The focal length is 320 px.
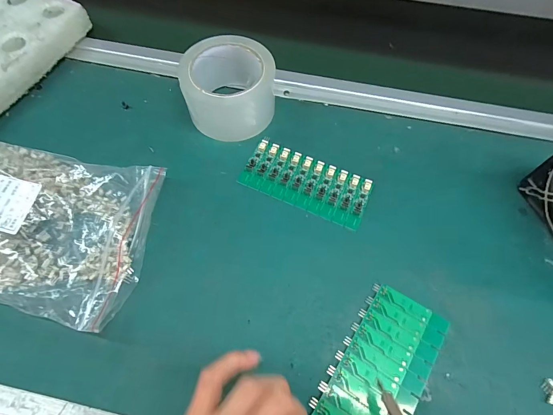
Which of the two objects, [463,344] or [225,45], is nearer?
[463,344]

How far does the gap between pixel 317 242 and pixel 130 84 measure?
319mm

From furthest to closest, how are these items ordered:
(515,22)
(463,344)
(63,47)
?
1. (515,22)
2. (63,47)
3. (463,344)

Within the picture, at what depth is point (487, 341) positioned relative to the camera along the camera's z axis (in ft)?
0.932

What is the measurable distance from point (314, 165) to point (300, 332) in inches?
6.94

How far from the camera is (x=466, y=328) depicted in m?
0.289

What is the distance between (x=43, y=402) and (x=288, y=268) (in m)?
0.224

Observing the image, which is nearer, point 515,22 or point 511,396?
point 511,396

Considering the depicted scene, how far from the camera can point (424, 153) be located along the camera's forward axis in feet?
1.241

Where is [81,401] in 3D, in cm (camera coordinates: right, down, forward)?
(-15.4, 15.3, 25.2)

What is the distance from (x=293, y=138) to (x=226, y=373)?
261 millimetres

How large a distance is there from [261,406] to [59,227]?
0.248 metres

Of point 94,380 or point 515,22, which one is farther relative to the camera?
point 515,22

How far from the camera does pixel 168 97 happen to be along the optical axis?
409 mm

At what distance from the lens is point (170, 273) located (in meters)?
0.299

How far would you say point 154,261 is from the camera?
30.1 cm

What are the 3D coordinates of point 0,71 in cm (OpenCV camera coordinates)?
(-32.8, -16.2, 37.9)

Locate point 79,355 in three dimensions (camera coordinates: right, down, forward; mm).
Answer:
(-165, 124, 268)

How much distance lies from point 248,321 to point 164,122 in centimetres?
25.6

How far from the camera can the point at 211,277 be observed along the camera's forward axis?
0.993 ft

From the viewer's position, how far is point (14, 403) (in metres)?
0.251

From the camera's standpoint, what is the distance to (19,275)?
294mm

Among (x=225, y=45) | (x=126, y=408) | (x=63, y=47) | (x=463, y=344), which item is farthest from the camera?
(x=63, y=47)
